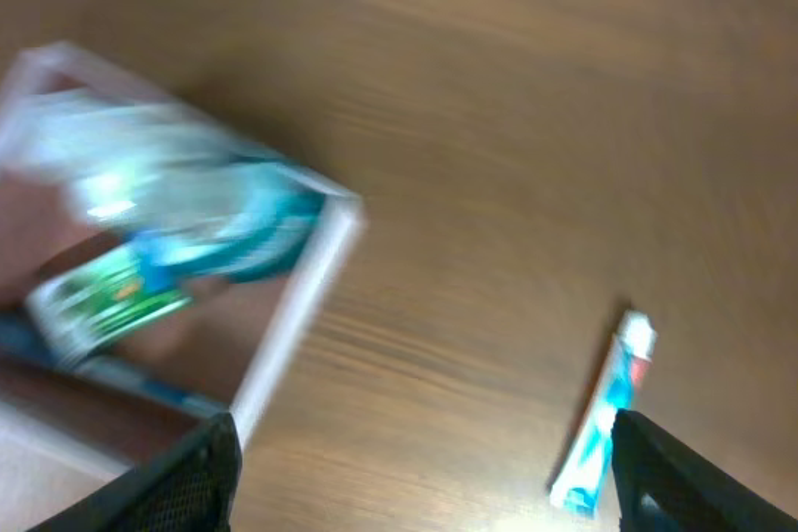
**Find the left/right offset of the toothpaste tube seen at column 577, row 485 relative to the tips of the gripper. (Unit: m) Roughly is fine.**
Approximately 0.12 metres right.

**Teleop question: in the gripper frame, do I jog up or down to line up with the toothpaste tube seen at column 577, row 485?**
The gripper should go down.

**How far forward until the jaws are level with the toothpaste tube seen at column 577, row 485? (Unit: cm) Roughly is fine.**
About 18 centimetres along the axis.

